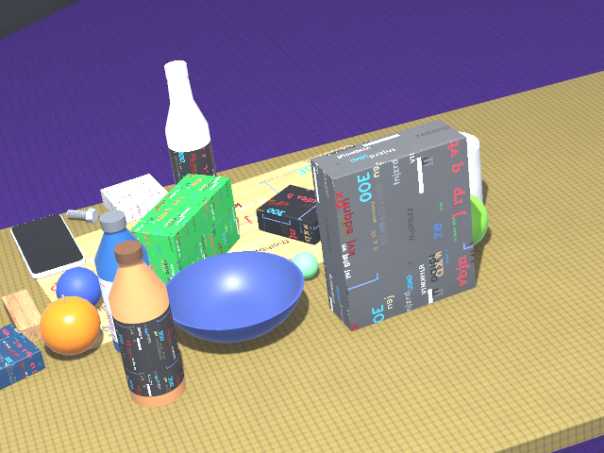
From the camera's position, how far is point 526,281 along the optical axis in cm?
159.4

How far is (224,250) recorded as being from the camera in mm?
1732

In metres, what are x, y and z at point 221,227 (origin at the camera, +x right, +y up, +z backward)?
(-0.108, -0.002, -1.717)

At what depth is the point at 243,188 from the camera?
1.900 metres

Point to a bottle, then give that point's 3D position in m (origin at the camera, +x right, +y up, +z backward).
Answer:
[186,127], at (-0.157, 0.134, -1.751)

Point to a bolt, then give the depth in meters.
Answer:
[82, 214], 1.864 meters

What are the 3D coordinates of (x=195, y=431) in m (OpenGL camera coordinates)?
(-0.117, -0.226, -1.413)

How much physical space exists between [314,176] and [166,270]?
260 millimetres

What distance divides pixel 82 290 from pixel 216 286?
16.8cm

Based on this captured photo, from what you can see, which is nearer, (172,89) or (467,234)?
(467,234)

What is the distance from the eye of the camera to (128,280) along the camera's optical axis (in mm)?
1394

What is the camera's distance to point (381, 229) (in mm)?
1499

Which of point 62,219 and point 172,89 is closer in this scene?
point 172,89

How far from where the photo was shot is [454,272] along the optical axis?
1572 millimetres

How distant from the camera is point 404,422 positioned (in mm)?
1384

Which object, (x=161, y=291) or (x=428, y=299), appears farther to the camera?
(x=428, y=299)

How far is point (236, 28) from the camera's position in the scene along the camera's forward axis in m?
4.696

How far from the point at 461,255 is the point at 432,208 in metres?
0.085

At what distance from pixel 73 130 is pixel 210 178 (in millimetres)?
2439
